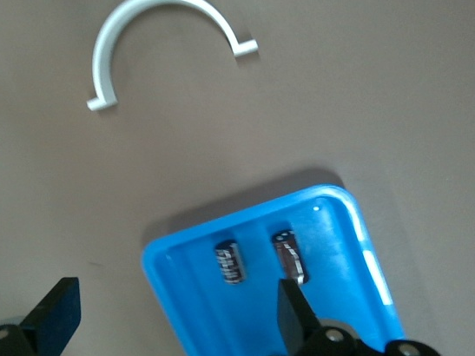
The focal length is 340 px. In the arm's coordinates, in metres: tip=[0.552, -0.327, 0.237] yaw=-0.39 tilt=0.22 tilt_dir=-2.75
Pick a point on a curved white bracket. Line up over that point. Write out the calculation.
Curved white bracket: at (141, 1)
Where the gripper would land: (223, 170)
Gap right in the image ≈ -0.082 m
Gap up in the image ≈ 0.187 m
Image right, in the arm's axes = (cos(yaw), sin(yaw)) = (cos(-0.39), sin(-0.39)) = (0.925, -0.380)
Image up, in the arm's axes = (-sin(yaw), cos(yaw)) = (0.380, 0.925)
Move = gap right × image right + gap up × image up = -0.082 × (0.925, -0.380) + 0.187 × (0.380, 0.925) = (-0.005, 0.204) m
New position = tip + move = (0.552, -0.327) + (-0.005, 0.204) = (0.547, -0.123) m
Length of the move = √((-0.005)² + 0.204²) = 0.204 m
Already lined up (within 0.02 m)? 0.204 ≥ 0.02, so no
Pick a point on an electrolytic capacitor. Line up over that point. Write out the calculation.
Electrolytic capacitor: at (227, 252)
Where the gripper would land: (223, 170)
Gap right in the image ≈ 0.006 m
Gap up in the image ≈ -0.093 m
Image right, in the arm's axes = (cos(yaw), sin(yaw)) = (cos(-0.39), sin(-0.39)) = (0.925, -0.380)
Image up, in the arm's axes = (-sin(yaw), cos(yaw)) = (0.380, 0.925)
Move = gap right × image right + gap up × image up = 0.006 × (0.925, -0.380) + (-0.093) × (0.380, 0.925) = (-0.030, -0.088) m
New position = tip + move = (0.552, -0.327) + (-0.030, -0.088) = (0.522, -0.415) m
Length of the move = √((-0.030)² + (-0.088)²) = 0.093 m
Already lined up (within 0.02 m)? 0.093 ≥ 0.02, so no
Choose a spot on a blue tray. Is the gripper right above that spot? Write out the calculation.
Blue tray: at (225, 326)
Where the gripper would land: (223, 170)
Gap right in the image ≈ 0.000 m
Gap up in the image ≈ -0.219 m
Image right, in the arm's axes = (cos(yaw), sin(yaw)) = (cos(-0.39), sin(-0.39)) = (0.925, -0.380)
Image up, in the arm's axes = (-sin(yaw), cos(yaw)) = (0.380, 0.925)
Move = gap right × image right + gap up × image up = 0.000 × (0.925, -0.380) + (-0.219) × (0.380, 0.925) = (-0.083, -0.203) m
New position = tip + move = (0.552, -0.327) + (-0.083, -0.203) = (0.469, -0.530) m
Length of the move = √((-0.083)² + (-0.203)²) = 0.219 m
Lined up (within 0.02 m)? 0.219 ≥ 0.02, so no
